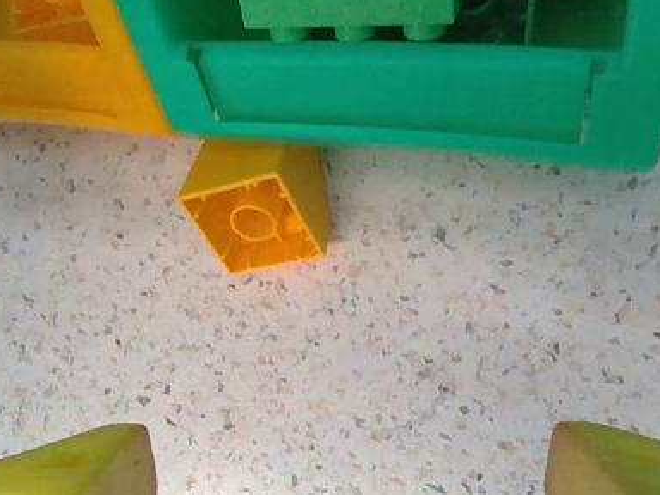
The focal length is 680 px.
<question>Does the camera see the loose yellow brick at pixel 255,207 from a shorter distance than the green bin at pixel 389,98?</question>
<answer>No.</answer>
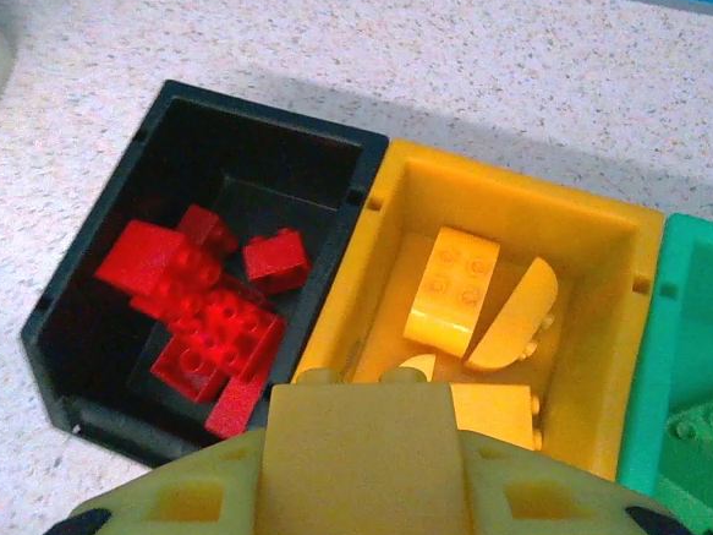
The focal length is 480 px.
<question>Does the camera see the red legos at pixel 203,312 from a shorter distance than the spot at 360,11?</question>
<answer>Yes.</answer>
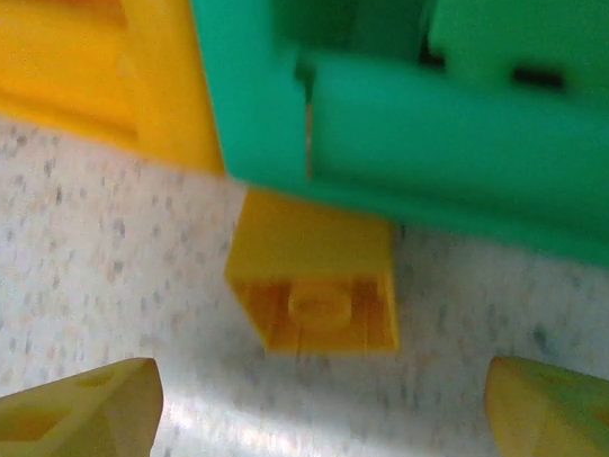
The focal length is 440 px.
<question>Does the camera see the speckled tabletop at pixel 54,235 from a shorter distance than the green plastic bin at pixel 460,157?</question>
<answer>No.</answer>
